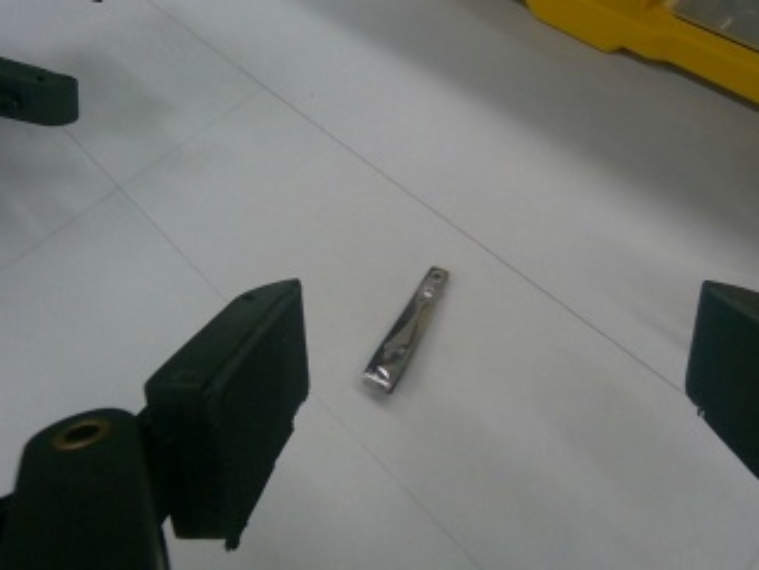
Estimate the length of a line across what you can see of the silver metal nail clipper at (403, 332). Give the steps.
Physical span ≈ 5.6 cm
Edges: (374, 389), (438, 269)
Span in the image = √((438 - 374)² + (389 - 269)²) = 136 px
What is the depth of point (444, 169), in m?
0.247
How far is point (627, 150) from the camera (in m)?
0.243
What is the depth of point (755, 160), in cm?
23.3
